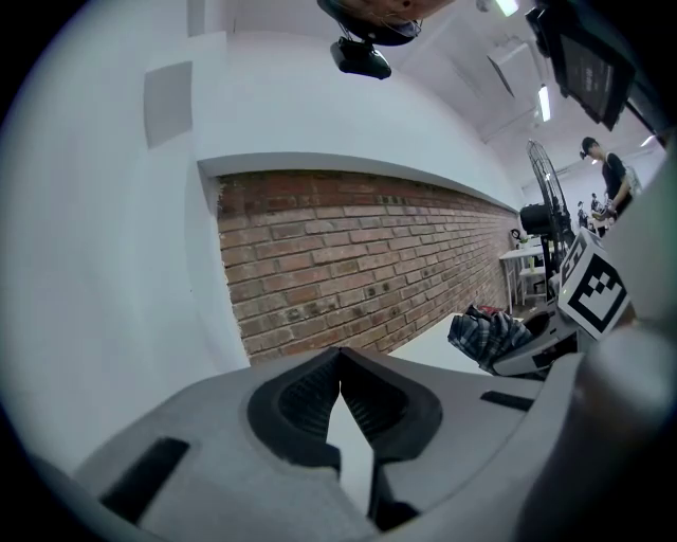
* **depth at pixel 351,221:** 26.0 in
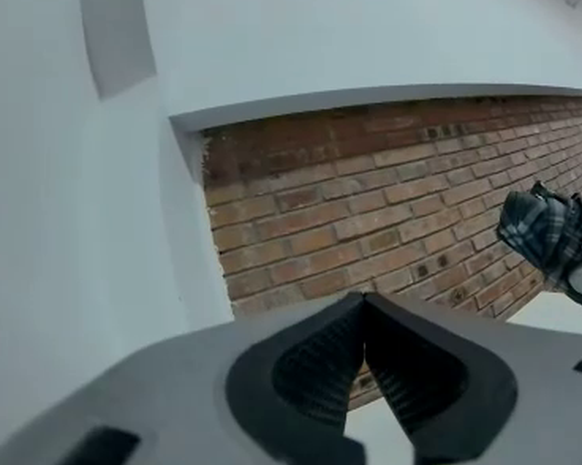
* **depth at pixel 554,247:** 4.6 in
